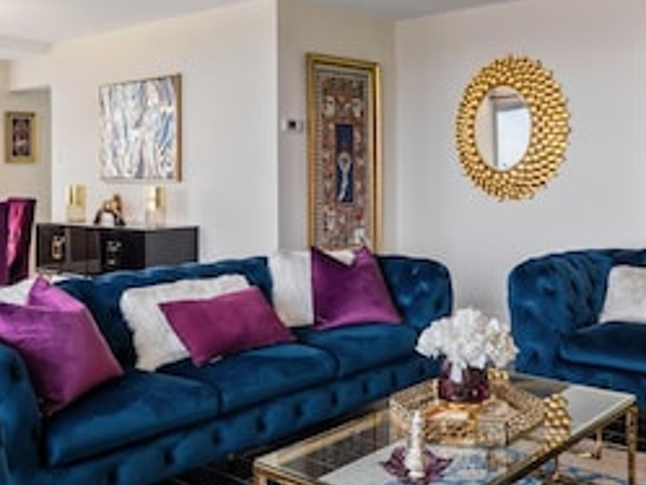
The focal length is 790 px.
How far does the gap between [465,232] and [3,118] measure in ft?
17.5

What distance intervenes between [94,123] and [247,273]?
12.7 feet

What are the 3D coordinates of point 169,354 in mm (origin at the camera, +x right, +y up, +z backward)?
(-614, -449, -3373)

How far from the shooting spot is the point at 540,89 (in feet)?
17.7

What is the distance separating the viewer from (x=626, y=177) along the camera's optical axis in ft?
16.3

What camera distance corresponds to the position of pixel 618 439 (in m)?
3.48

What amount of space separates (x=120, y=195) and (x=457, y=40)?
3180 mm

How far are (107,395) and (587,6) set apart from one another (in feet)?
13.0

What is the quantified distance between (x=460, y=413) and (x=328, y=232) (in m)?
3.45

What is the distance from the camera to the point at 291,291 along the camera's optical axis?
158 inches

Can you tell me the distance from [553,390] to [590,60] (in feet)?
9.71

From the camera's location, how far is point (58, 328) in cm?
287

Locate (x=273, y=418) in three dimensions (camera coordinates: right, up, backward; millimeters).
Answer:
(-185, -708, -3307)

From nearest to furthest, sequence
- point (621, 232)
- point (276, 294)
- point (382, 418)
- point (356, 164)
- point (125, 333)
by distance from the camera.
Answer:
point (382, 418) < point (125, 333) < point (276, 294) < point (621, 232) < point (356, 164)

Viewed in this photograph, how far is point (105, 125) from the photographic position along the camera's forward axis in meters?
7.00

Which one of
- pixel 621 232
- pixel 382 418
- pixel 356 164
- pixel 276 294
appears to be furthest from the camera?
pixel 356 164

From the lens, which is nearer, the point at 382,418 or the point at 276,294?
the point at 382,418

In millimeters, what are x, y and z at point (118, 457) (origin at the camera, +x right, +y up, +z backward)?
(-691, -733, -2877)

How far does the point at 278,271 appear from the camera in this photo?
13.2ft

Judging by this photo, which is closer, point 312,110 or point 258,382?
point 258,382

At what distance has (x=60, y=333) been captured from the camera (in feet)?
9.39

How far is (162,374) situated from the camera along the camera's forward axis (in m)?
3.23

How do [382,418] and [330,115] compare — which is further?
[330,115]
